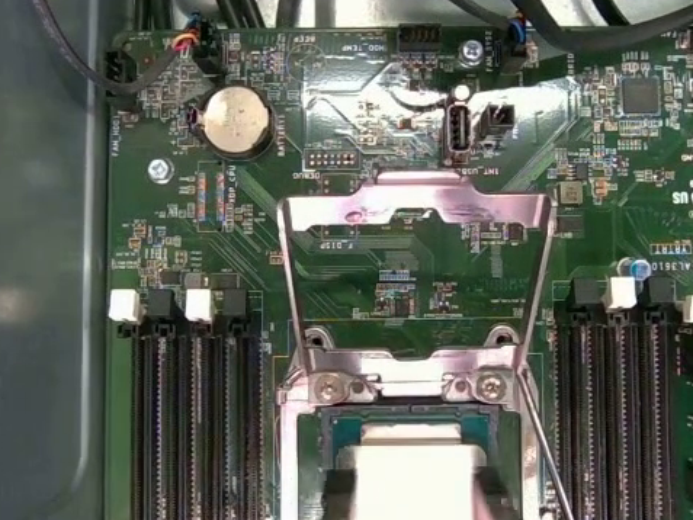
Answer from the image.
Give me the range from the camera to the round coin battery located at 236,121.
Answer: It's 17.1 centimetres away.
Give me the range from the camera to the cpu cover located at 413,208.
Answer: It's 17.2 centimetres away.
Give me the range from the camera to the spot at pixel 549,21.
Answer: It's 14.7 centimetres away.
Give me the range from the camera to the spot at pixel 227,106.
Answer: It's 17.1 centimetres away.
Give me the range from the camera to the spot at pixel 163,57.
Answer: It's 16.0 centimetres away.
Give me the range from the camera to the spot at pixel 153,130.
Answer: It's 17.8 centimetres away.
